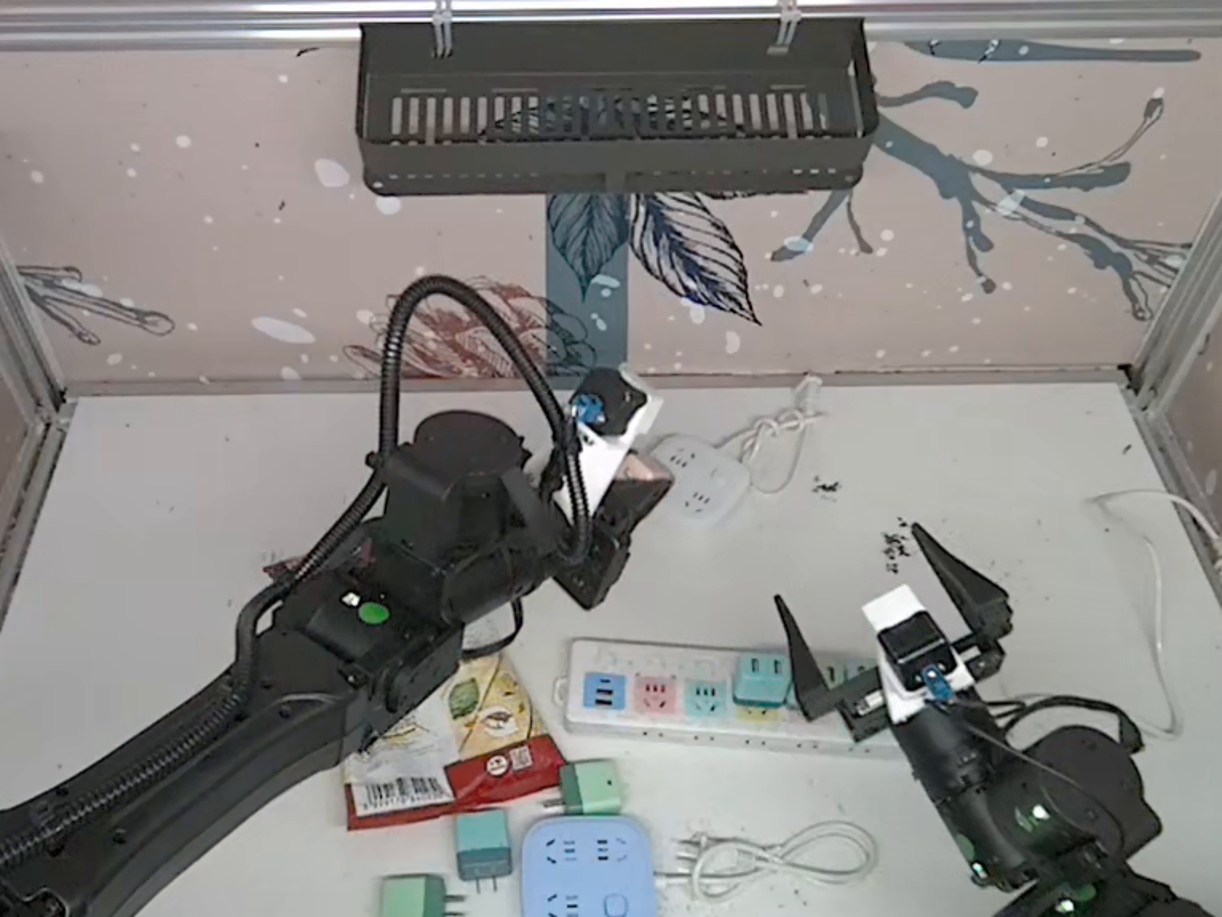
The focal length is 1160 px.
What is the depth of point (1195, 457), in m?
1.217
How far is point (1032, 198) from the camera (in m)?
1.118
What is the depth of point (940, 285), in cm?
119.6
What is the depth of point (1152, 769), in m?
0.945
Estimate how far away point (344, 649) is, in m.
0.583
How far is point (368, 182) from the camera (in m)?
0.929
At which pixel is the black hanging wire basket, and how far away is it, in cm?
(443, 106), 95.6 cm
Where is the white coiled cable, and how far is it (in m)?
(826, 845), 0.905 m
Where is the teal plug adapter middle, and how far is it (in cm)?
(483, 839), 90.1 cm
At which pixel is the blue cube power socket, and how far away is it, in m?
(588, 887), 0.891 m
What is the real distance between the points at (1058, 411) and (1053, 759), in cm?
69.3
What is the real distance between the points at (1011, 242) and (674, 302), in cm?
33.7
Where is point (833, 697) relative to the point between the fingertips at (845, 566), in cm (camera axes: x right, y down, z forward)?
-2.4, 7.4, -6.0
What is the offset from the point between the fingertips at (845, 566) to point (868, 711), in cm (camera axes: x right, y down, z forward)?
-0.3, 8.3, -6.1
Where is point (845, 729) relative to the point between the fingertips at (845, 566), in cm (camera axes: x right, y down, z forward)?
-1.5, 9.4, -5.6
